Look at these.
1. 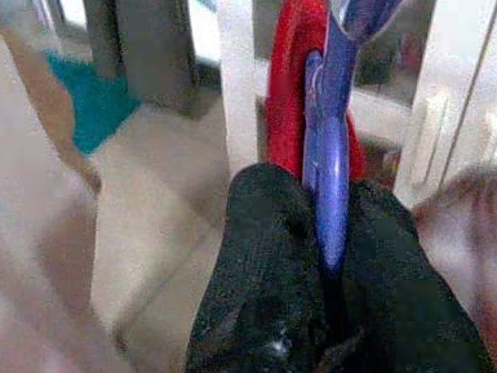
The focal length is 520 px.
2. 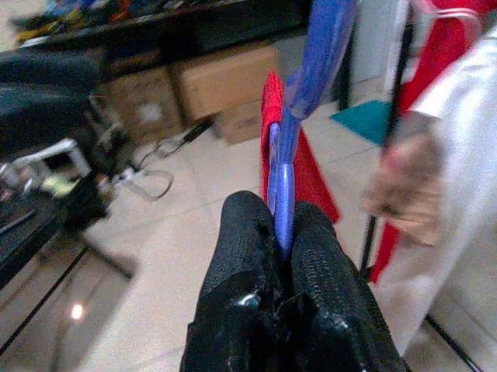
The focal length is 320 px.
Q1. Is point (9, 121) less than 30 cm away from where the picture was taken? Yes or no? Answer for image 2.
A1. Yes.

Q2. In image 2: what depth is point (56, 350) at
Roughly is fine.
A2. 92 cm.

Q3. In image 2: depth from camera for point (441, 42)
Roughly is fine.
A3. 37 cm.

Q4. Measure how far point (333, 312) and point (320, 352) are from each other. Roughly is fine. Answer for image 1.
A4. 1 cm.

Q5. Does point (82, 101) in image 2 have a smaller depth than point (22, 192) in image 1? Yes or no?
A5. Yes.

